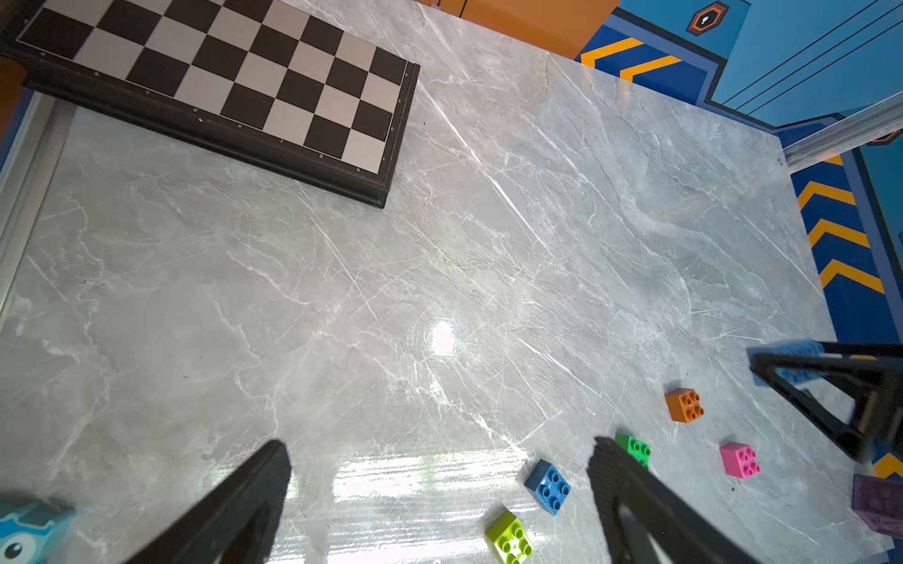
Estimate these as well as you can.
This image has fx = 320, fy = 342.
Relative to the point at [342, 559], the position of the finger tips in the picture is higher.
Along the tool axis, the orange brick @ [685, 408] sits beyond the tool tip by 0.223 m.
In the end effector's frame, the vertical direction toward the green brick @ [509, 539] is down.
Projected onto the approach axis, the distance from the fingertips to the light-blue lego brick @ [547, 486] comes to 0.131 m.
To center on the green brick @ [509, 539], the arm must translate right.
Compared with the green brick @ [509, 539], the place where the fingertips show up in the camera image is higher.
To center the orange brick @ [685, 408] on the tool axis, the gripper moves 0.308 m right and 0.230 m down.
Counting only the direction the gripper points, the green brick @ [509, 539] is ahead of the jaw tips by 0.097 m.
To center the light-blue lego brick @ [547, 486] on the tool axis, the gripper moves 0.106 m right and 0.230 m down.
